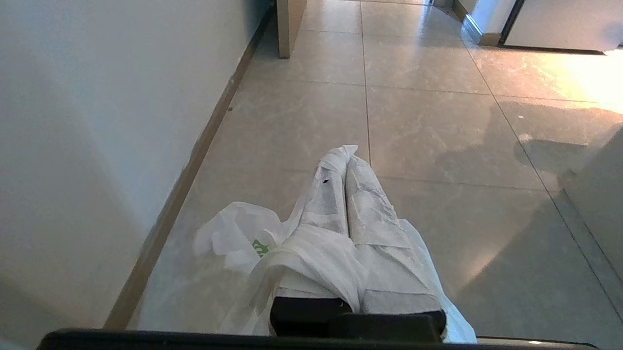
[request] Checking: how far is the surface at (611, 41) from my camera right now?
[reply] about 1.78 metres
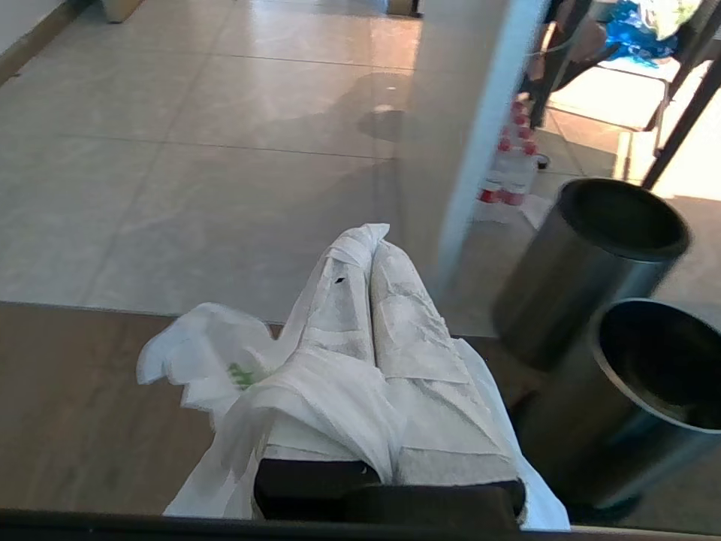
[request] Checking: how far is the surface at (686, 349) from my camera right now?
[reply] about 0.73 metres
